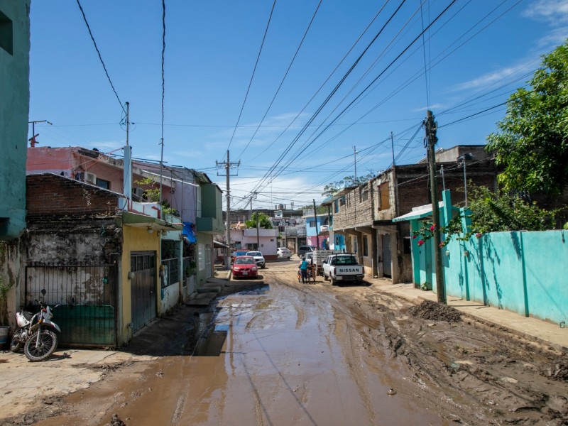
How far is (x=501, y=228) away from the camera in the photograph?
12.9 meters

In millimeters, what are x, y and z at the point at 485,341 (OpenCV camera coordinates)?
(4677, 2978, 9109)

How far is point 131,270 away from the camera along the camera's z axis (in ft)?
34.0

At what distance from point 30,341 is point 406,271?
18441 mm

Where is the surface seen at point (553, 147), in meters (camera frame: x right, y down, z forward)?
(7.27, -1.77, 10.58)

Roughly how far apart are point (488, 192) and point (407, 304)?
5.18 m

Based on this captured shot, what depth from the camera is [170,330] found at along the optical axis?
11.5m

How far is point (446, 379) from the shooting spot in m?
6.63

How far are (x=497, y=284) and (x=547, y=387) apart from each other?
6.61m

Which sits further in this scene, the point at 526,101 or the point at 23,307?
the point at 526,101

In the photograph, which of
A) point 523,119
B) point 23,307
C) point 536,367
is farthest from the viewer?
point 523,119

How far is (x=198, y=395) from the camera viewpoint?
627 cm

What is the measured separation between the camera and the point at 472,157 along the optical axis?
24609 mm

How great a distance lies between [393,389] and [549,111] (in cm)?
894

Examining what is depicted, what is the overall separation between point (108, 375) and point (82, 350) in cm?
217

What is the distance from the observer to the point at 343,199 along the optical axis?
33.7 metres

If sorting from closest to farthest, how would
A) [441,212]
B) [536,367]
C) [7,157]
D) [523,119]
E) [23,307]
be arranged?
1. [7,157]
2. [536,367]
3. [23,307]
4. [523,119]
5. [441,212]

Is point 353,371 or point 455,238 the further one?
point 455,238

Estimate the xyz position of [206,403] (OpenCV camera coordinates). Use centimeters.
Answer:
(-117, 287, 589)

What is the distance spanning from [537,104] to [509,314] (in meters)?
5.87

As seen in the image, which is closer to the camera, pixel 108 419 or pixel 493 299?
pixel 108 419

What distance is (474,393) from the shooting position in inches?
234

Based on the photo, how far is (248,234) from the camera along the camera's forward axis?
5794 cm
